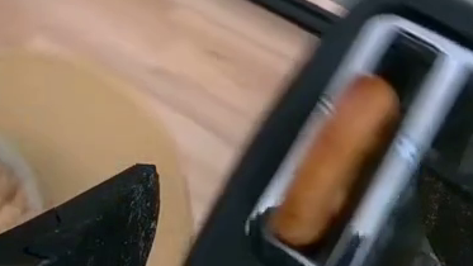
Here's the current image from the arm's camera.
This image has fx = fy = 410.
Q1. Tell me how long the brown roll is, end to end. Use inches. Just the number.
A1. 4

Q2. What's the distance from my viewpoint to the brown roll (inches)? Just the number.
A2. 7

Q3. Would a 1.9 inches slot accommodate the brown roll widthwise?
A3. Yes.

